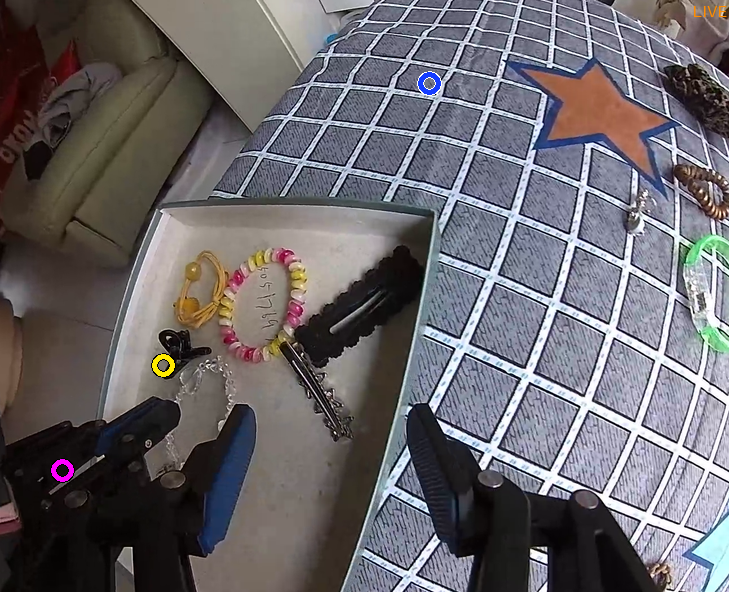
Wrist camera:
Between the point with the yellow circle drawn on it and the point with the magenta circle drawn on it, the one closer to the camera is the point with the magenta circle drawn on it.
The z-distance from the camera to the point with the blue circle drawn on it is 0.238 m.
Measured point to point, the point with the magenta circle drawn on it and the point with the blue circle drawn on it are 0.364 m apart.
